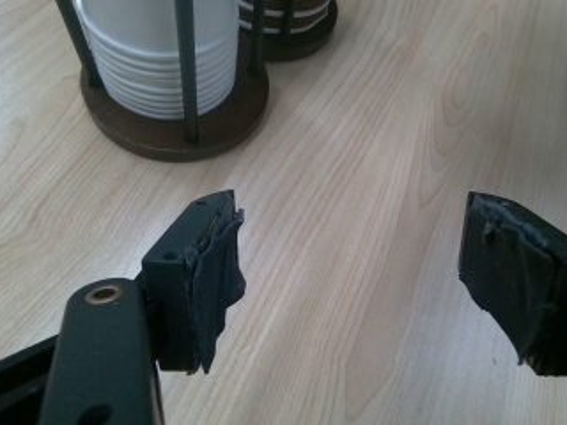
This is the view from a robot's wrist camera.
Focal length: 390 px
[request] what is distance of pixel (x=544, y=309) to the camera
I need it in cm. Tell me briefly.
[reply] About 7.1 cm.
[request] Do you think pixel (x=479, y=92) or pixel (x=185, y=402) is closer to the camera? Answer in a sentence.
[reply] Pixel (x=185, y=402) is closest.
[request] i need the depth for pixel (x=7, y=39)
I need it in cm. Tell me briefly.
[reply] Roughly 24.3 cm.
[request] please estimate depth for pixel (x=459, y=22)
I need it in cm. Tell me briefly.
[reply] About 32.7 cm from the camera.
